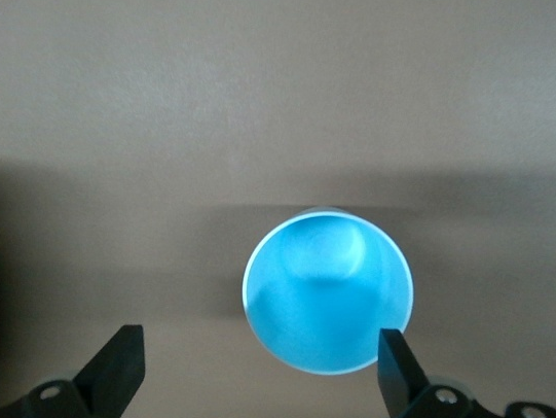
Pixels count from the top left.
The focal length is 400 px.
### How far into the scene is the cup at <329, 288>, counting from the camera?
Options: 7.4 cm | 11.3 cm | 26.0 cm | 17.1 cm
26.0 cm

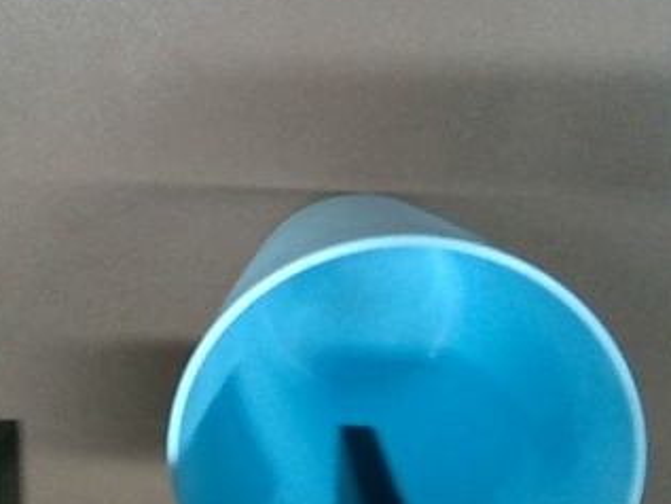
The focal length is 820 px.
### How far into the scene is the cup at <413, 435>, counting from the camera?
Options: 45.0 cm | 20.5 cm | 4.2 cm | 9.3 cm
20.5 cm

